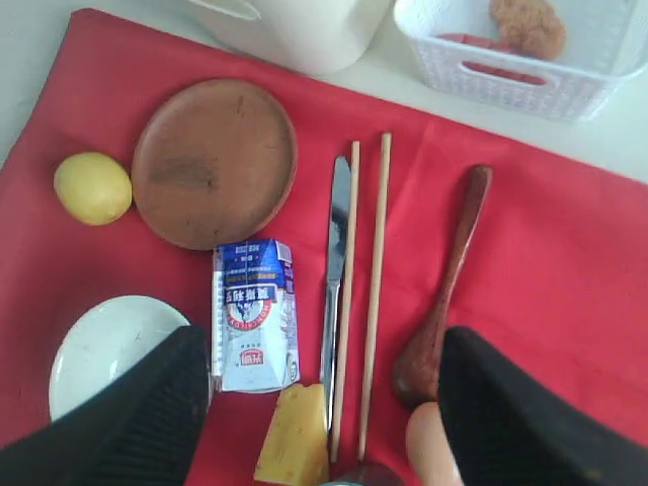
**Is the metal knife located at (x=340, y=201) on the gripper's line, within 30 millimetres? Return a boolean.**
false

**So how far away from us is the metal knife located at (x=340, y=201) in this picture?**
Roughly 386 millimetres.

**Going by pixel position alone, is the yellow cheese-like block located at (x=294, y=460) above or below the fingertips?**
The yellow cheese-like block located at (x=294, y=460) appears below the fingertips in the picture.

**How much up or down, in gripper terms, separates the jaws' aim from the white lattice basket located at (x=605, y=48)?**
Should be 65 millimetres up.

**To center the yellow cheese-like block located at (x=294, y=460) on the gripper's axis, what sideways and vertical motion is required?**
Correction is 17 millimetres to the left and 179 millimetres down.

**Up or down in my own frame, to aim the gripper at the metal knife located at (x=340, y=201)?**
For pointing at the metal knife located at (x=340, y=201), the required vertical shift in the gripper's own frame is down.

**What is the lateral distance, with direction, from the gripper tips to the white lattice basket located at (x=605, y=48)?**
Best guess: 203 millimetres to the right.

